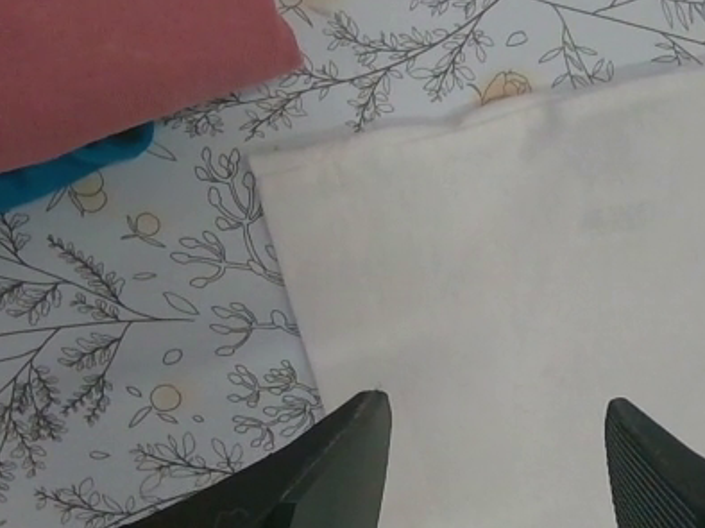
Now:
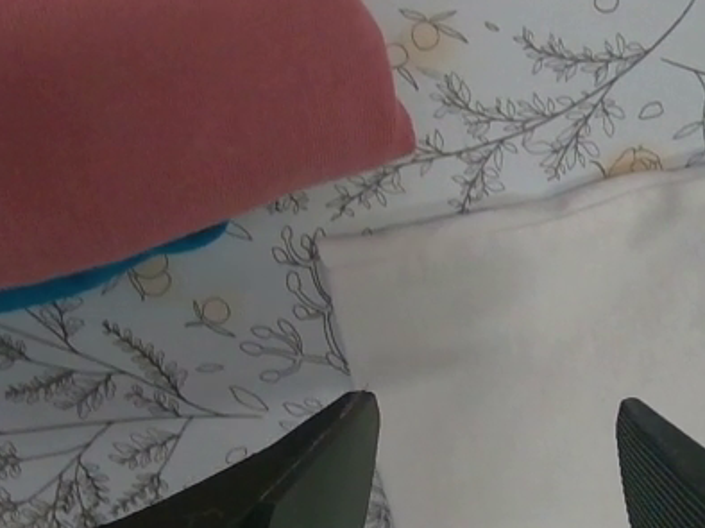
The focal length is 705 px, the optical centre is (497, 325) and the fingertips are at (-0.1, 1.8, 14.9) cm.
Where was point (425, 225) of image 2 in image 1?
[328, 143]
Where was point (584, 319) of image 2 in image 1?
[482, 224]
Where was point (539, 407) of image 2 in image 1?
[450, 306]
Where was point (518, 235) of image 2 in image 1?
[421, 147]
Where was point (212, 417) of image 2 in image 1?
[148, 321]
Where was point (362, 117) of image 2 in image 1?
[250, 29]
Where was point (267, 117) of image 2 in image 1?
[168, 27]
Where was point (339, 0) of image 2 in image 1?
out of view
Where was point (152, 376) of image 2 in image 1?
[94, 285]
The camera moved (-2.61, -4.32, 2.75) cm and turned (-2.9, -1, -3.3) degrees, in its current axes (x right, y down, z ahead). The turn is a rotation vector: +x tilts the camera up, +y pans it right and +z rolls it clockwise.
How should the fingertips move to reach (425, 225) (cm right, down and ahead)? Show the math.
Match in image 1: (328, 143)
Lens distortion: small
Without the rotation = (328, 143) rotated by (2.9, 1, 3.3) degrees = (350, 96)
Parallax in y = 96 - 225 = -129 px
Pixels from centre = 96 - 325 = -229 px
Depth = (focal length × move down - pixels from centre × move ahead) / parallax = (705 × (-4.32) - (-229) × 2.75) / (-129) = (-3045.6 - (-629.75)) / (-129) = -2415.85 / (-129) = 18.7 cm
Right of the camera = (x - centre x) × depth / focal length = (425 - 497) × 18.7 / 705 = -1.9 cm
Down from the camera = (y - centre y) × depth / focal length = (225 - 325) × 18.7 / 705 = -2.7 cm
Offset = (right, down, depth) - fingertips = (-1.9, -2.7, 18.7) - (-0.1, 1.8, 14.9) = (-1.8, -4.5, 3.8) cm
If I closed now, would that point be between the fingertips? no
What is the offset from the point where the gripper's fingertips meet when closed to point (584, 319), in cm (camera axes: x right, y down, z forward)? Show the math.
Match in image 1: (482, 224)
Lens distortion: small
Without the rotation = (482, 224) rotated by (2.9, 1, 3.3) degrees = (501, 187)
Parallax in y = 187 - 319 = -132 px
Pixels from centre = 187 - 325 = -138 px
Depth = (focal length × move down - pixels from centre × move ahead) / parallax = (705 × (-4.32) - (-138) × 2.75) / (-132) = (-3045.6 - (-379.5)) / (-132) = -2666.1 / (-132) = 20.2 cm
Right of the camera = (x - centre x) × depth / focal length = (584 - 497) × 20.2 / 705 = 2.5 cm
Down from the camera = (y - centre y) × depth / focal length = (319 - 325) × 20.2 / 705 = -0.2 cm
Offset = (right, down, depth) - fingertips = (2.5, -0.2, 20.2) - (-0.1, 1.8, 14.9) = (2.6, -2.0, 5.3) cm
If I closed now, would that point be between the fingertips? no
